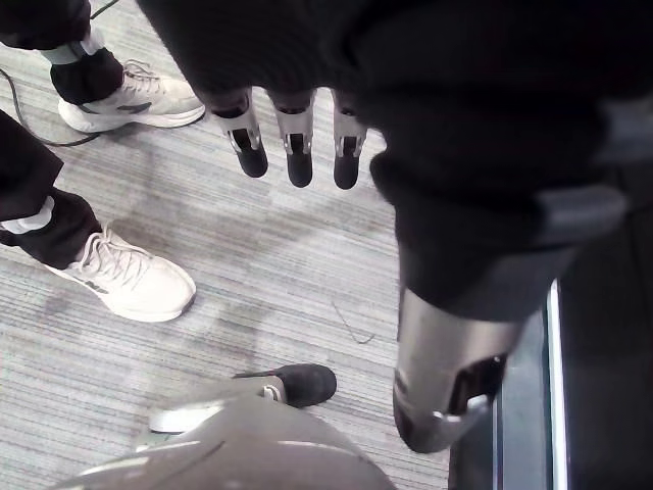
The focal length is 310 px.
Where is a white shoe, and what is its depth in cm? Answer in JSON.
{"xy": [153, 99], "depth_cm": 62.0}
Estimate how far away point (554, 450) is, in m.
0.438
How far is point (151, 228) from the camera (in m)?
0.575
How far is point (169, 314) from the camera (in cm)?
50.4
